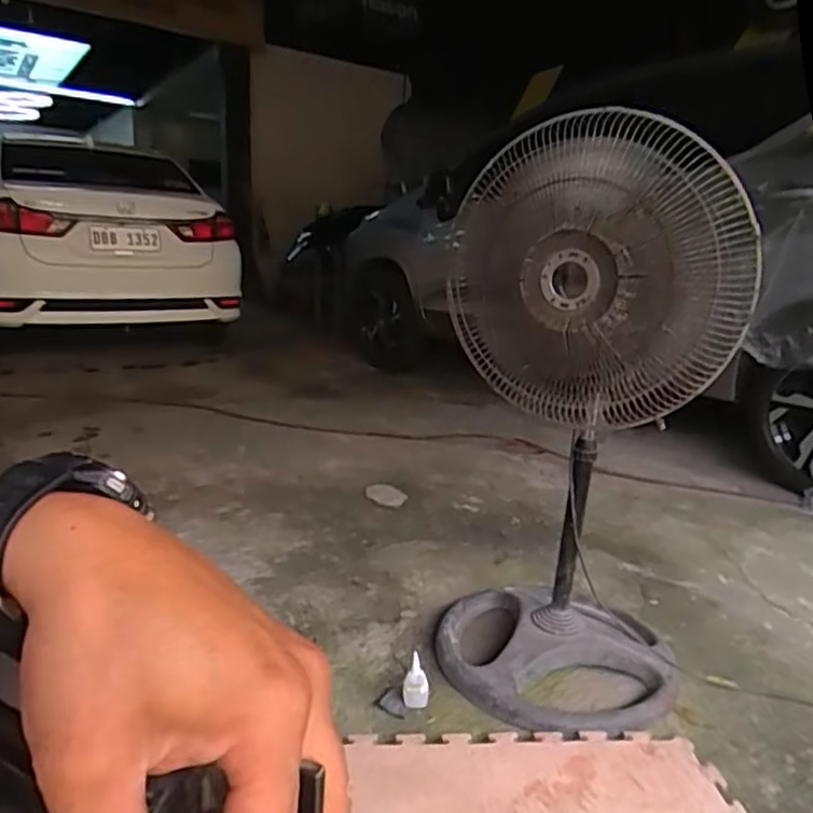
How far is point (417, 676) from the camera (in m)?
1.240
